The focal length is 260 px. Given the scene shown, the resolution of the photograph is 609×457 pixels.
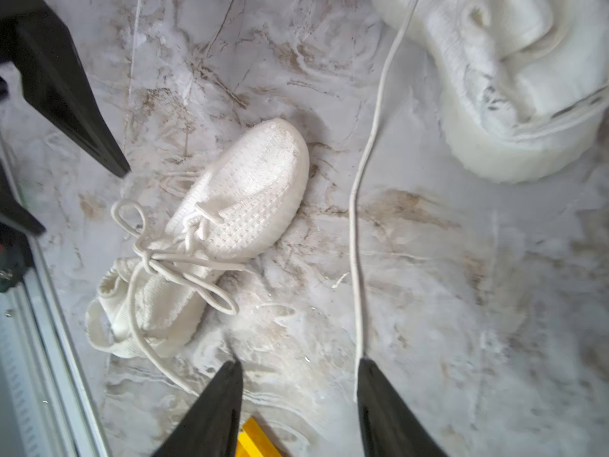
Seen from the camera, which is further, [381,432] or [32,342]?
[32,342]

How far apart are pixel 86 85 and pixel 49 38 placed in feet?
0.070

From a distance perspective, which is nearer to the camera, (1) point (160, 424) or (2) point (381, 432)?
(2) point (381, 432)

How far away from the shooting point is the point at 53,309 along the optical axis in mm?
321

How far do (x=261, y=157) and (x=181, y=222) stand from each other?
0.277 feet

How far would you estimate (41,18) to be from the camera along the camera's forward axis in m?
0.120

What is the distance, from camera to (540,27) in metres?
0.139

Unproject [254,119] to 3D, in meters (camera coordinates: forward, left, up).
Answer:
(0.247, 0.049, 0.099)

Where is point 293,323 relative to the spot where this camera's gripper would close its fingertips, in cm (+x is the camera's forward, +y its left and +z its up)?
(12.3, 0.8, -2.5)

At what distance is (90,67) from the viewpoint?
33.7 cm

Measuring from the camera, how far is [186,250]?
19.9cm

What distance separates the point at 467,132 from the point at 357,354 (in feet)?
0.533

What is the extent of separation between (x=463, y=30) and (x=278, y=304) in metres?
0.210

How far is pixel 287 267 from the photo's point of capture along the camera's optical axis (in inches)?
8.84

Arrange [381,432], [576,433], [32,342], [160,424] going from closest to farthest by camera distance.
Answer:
[381,432] → [576,433] → [160,424] → [32,342]

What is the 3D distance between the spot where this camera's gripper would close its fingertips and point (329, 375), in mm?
127

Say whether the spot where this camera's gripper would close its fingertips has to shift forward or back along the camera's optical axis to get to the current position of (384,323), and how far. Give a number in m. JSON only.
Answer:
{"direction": "forward", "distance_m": 0.100}

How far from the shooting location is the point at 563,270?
0.165 meters

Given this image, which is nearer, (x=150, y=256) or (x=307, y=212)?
(x=150, y=256)

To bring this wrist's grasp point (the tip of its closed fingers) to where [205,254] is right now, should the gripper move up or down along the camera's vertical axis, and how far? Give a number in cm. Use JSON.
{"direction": "up", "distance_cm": 3.1}

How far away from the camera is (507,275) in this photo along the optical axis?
17.4 cm

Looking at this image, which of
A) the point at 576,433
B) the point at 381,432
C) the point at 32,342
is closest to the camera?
the point at 381,432

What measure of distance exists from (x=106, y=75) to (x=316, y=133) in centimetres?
30.4

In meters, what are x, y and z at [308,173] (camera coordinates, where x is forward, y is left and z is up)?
(0.225, -0.003, 0.045)

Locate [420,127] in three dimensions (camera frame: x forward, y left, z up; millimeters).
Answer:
(199, -89, 73)

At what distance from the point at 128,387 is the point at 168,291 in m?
0.155

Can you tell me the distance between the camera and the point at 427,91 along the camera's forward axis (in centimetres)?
20.0
